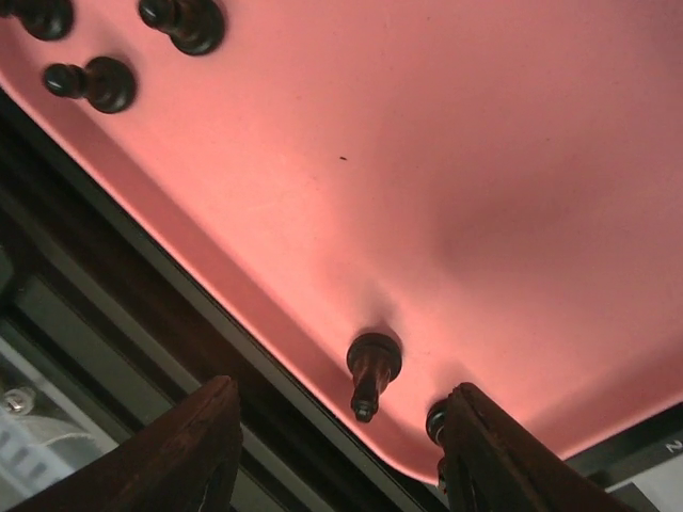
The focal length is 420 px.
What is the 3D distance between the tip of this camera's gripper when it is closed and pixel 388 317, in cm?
4.2

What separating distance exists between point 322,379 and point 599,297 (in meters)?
0.09

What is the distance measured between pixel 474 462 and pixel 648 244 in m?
0.08

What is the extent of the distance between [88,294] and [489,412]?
14.9cm

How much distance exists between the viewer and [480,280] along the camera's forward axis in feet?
0.40

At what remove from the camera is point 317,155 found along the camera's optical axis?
0.393 feet

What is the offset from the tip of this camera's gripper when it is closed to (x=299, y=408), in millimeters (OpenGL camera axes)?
(-18, -25, -66)

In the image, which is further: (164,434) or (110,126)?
(110,126)

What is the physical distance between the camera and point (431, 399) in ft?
0.45

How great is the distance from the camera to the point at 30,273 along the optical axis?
159 millimetres

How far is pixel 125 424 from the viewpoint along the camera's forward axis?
17.6 centimetres

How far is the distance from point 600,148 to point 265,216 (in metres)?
0.09

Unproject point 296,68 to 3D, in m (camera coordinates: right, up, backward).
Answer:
(-0.013, 0.051, -0.113)

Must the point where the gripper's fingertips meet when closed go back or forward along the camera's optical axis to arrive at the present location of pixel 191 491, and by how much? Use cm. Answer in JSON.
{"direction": "back", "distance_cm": 2.0}

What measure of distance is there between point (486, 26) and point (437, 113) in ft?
0.08

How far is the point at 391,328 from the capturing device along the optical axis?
0.13m

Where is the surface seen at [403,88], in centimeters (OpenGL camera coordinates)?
(1.6, 4.4, -11.0)

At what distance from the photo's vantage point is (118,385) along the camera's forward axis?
0.17 metres

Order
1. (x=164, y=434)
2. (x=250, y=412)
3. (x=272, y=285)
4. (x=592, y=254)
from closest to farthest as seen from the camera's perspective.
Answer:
(x=164, y=434), (x=592, y=254), (x=272, y=285), (x=250, y=412)

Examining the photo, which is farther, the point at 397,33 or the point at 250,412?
the point at 250,412

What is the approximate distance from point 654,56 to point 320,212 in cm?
9.1

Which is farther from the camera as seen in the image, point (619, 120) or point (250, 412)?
point (250, 412)

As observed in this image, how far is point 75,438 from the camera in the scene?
180mm

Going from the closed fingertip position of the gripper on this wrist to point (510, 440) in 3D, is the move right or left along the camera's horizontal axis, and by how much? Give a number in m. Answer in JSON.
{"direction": "right", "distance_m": 0.026}

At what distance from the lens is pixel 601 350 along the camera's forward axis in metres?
0.12

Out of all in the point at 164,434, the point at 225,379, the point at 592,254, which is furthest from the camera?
the point at 592,254

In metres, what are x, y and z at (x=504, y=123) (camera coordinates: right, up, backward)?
(0.042, 0.034, -0.108)
